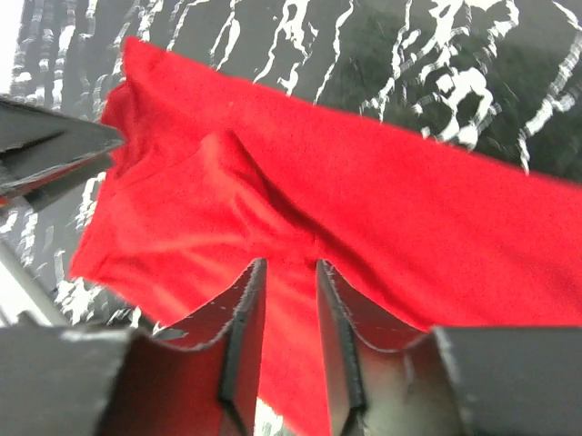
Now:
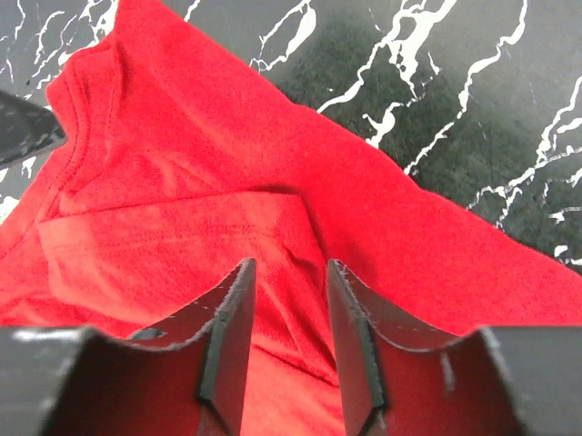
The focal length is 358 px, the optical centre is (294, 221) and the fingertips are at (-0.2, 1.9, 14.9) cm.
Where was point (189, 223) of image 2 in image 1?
[185, 179]
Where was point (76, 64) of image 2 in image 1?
[112, 98]
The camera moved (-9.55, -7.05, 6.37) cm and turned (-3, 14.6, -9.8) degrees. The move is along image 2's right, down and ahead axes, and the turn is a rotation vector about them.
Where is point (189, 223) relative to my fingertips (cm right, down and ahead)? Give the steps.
Same point in image 1: (185, 179)
Lens distortion: small
Corrected for the turn = (185, 179) rotated by (3, -14.6, 9.8) degrees = (85, 125)
Disparity in x = 85 − 189 = -104 px
Pixels from centre = 85 − 294 = -209 px
Depth = (focal length × move right − pixels from centre × move ahead) / disparity = (358 × (-9.55) − (-209) × 6.37) / (-104) = (-3418.9 − (-1331.33)) / (-104) = -2087.57 / (-104) = 20.1 cm
Right of the camera = (x − centre x) × depth / focal length = (189 − 294) × 20.1 / 358 = -5.9 cm
Down from the camera = (y − centre y) × depth / focal length = (223 − 221) × 20.1 / 358 = 0.1 cm
Offset = (right, down, depth) − fingertips = (-5.9, 0.1, 20.1) − (-0.2, 1.9, 14.9) = (-5.7, -1.8, 5.2) cm
Between the fingers? no
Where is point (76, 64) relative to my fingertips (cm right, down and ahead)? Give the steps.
Same point in image 1: (112, 98)
Lens distortion: small
Corrected for the turn = (112, 98) rotated by (3, -14.6, 9.8) degrees = (3, 7)
Disparity in x = 3 − 76 = -73 px
Pixels from centre = 3 − 294 = -291 px
Depth = (focal length × move right − pixels from centre × move ahead) / disparity = (358 × (-9.55) − (-291) × 6.37) / (-73) = (-3418.9 − (-1853.67)) / (-73) = -1565.23 / (-73) = 21.4 cm
Right of the camera ≈ -13.2 cm
Down from the camera ≈ -9.6 cm
Offset = (right, down, depth) − fingertips = (-13.2, -9.6, 21.4) − (-0.2, 1.9, 14.9) = (-13.0, -11.5, 6.5) cm
Between the fingers? no
